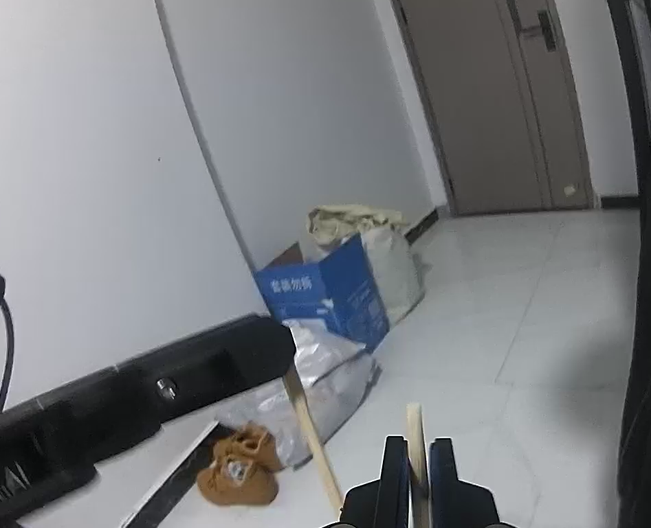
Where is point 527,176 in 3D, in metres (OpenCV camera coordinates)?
(1.058, -0.509, 2.079)

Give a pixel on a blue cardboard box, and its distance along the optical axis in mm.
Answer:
(331, 294), 1253 mm

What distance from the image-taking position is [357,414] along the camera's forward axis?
3.687 ft

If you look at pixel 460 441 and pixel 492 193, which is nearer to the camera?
pixel 460 441

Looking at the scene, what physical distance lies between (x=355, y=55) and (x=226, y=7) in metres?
0.775

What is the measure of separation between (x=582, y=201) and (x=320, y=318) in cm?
159.0

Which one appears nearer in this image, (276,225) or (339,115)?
(276,225)

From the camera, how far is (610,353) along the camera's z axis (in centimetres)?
93.0

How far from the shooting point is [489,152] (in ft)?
7.068

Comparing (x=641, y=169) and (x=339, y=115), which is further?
(x=339, y=115)

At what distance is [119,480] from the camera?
942 millimetres

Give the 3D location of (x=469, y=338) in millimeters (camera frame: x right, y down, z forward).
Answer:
(449, 232, 1260)

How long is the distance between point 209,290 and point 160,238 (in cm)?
22.4

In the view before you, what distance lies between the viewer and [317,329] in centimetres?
127.6

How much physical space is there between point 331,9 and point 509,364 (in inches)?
69.17

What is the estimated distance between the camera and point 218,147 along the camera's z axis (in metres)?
1.319

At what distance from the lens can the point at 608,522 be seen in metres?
0.530

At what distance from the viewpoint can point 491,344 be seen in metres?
1.188
